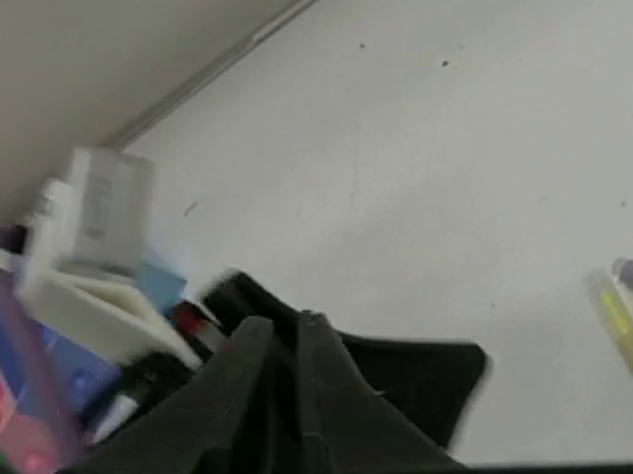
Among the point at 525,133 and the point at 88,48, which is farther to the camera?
the point at 88,48

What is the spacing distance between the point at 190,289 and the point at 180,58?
0.916ft

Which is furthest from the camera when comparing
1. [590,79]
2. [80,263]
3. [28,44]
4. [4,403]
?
[28,44]

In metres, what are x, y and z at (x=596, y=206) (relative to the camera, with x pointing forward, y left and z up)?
(0.413, -0.148, 0.016)

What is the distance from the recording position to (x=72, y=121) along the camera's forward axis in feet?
2.808

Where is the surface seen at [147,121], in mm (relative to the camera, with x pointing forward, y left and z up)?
(815, 176, 121)

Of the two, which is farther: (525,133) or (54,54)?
(54,54)

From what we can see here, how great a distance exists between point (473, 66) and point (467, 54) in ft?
0.045

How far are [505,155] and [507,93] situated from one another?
4.6cm

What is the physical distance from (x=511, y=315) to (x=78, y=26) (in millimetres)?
529

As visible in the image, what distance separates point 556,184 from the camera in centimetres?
43.5

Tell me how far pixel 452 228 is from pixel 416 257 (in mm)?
29

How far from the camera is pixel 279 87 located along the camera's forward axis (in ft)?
2.179

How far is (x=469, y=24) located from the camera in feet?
1.763

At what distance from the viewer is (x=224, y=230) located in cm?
63.3

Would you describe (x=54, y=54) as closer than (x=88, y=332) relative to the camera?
No

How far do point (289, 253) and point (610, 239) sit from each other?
23.7cm

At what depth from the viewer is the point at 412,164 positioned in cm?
51.8

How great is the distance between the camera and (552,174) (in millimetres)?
439

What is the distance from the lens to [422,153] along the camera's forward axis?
517 millimetres

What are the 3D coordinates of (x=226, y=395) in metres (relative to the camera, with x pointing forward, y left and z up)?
(0.108, 0.012, -0.022)

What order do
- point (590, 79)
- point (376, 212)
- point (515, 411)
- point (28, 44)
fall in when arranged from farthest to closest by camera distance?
1. point (28, 44)
2. point (376, 212)
3. point (590, 79)
4. point (515, 411)

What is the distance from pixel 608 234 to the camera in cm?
40.1
